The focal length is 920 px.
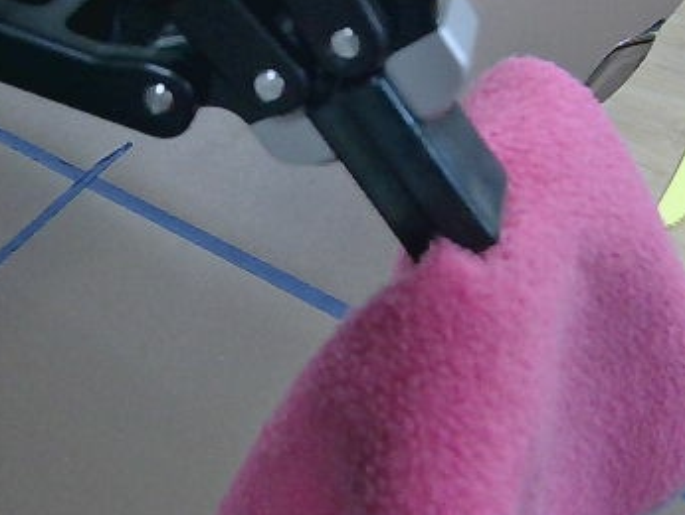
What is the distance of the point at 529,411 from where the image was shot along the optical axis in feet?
0.566

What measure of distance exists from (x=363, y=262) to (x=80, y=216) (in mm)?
185

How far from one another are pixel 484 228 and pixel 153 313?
354mm

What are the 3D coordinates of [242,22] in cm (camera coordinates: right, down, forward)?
(-1.6, -3.7, 14.1)

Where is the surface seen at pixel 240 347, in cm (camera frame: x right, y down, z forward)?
(-5.2, 4.6, 46.9)

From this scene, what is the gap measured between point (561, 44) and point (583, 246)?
41.9 centimetres

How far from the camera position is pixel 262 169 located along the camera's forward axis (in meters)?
0.550

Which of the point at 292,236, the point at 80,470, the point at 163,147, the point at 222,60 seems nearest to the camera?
the point at 222,60

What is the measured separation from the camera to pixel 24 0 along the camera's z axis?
0.519 feet

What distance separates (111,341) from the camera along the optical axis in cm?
48.8

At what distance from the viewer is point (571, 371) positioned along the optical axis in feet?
0.609

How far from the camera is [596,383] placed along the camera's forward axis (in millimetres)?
190

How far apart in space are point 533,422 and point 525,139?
5.6 centimetres

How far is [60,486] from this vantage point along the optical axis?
438 mm

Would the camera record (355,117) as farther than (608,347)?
No

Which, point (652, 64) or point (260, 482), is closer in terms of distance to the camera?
point (260, 482)

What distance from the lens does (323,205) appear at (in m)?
0.521

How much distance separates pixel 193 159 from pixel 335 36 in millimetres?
438

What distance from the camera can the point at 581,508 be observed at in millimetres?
194

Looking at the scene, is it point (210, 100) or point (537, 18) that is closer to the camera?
point (210, 100)

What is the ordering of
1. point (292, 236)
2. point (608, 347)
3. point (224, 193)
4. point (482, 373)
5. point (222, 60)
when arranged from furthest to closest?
point (224, 193)
point (292, 236)
point (608, 347)
point (482, 373)
point (222, 60)

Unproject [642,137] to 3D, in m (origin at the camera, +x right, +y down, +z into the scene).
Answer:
(0.159, -0.064, 0.485)

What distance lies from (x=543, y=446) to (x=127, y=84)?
10.3 centimetres
